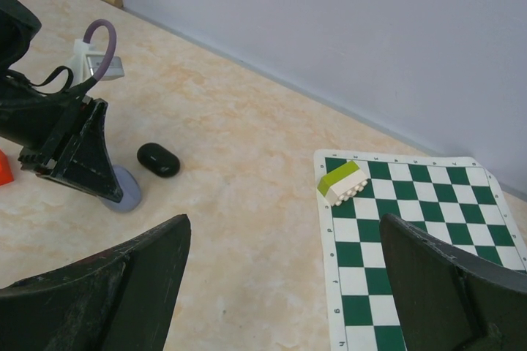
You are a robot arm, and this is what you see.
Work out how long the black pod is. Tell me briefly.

I make the black pod about 2.6 inches.

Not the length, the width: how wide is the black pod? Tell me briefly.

1.4 inches

